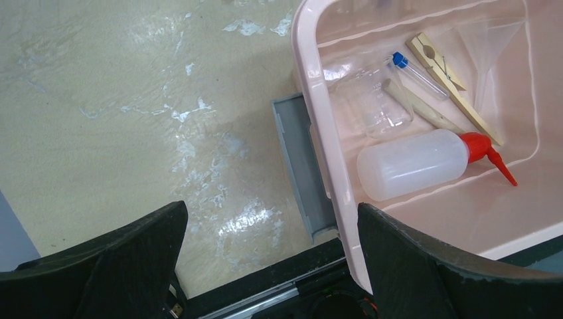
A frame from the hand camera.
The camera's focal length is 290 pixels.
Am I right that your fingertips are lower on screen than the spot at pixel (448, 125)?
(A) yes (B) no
A
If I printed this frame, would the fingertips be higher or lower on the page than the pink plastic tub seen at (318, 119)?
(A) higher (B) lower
B
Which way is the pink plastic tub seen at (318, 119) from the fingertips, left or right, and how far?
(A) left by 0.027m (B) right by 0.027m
B
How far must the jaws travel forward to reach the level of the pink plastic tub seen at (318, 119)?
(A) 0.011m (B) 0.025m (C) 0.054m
C
